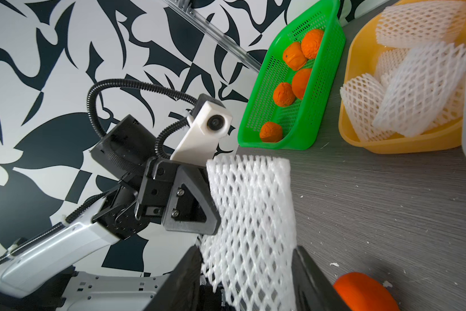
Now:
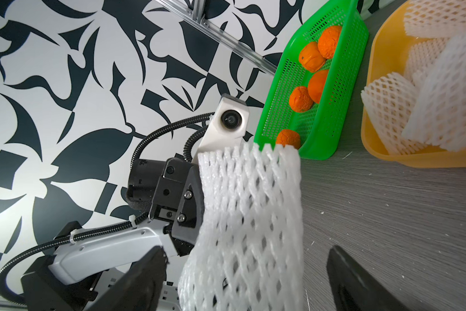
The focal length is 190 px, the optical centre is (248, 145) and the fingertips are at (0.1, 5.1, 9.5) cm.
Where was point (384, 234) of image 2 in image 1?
[354, 209]
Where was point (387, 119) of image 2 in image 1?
[360, 112]
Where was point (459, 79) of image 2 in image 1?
[415, 80]
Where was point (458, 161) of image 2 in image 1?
[411, 147]
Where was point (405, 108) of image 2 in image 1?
[375, 103]
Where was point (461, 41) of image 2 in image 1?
[418, 51]
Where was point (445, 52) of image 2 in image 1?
[406, 59]
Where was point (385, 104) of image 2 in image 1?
[359, 99]
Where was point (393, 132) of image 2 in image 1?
[364, 122]
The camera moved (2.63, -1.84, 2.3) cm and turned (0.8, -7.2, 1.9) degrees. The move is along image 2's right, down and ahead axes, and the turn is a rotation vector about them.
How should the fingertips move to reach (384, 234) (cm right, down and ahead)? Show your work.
Match in image 1: (354, 209)
Lens distortion: small, but non-square pixels can throw off triangulation
Depth by eye ≈ 26.9 cm
Right of the camera ≈ 19.3 cm
Down from the camera ≈ 11.7 cm
From the fingertips = (right, down, depth) − fingertips = (19.3, 11.7, 26.9) − (0.1, 5.1, 9.5) = (19.2, 6.6, 17.4) cm
Would closing now pinch that exact spot? no
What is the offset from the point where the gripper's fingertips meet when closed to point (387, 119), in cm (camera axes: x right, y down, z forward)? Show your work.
Match in image 1: (360, 112)
Lens distortion: small
With the camera's turn undone = (360, 112) rotated by (-0.8, 7.2, -1.9) degrees = (393, 108)
Shift in y = 108 − 119 = -11 px
Pixels from centre = 108 − 145 = -37 px
Depth = (focal length × move down − pixels from centre × move ahead) / shift = (190 × (-1.84) − (-37) × 2.3) / (-11) = (-349.6 − (-85.1)) / (-11) = -264.5 / (-11) = 24.0 cm
Right of the camera ≈ 17.6 cm
Down from the camera ≈ -3.1 cm
From the fingertips = (right, down, depth) − fingertips = (17.6, -3.1, 24.0) − (0.1, 5.1, 9.5) = (17.5, -8.2, 14.5) cm
Would closing now pinch that exact spot? no
